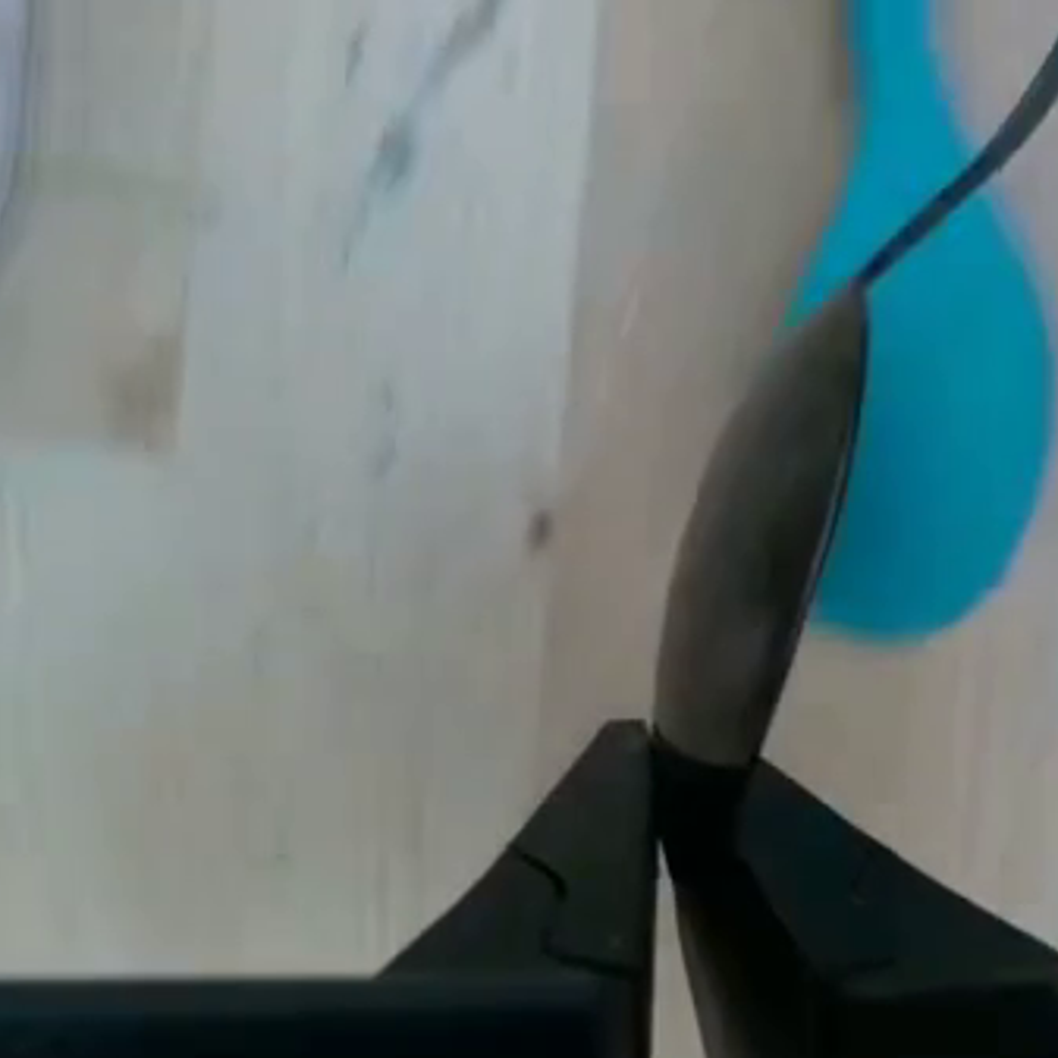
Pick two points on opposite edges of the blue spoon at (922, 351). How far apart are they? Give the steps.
Actual size ≈ 6.7 cm
Opposite edges: (884, 639), (955, 113)
Apparent size = √((955 - 884)² + (639 - 113)²) = 531 px
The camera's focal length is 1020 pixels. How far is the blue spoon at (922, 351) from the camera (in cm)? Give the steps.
Distance from the camera = focal length · actual size / apparent size = 1020 · 6.7 / 531 = 12.9 cm
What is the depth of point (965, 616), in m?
0.129
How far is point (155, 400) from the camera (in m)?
0.121
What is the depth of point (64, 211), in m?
0.120
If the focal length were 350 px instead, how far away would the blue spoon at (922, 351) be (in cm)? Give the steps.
Distance from the camera = focal length · actual size / apparent size = 350 · 6.7 / 531 = 4.4 cm
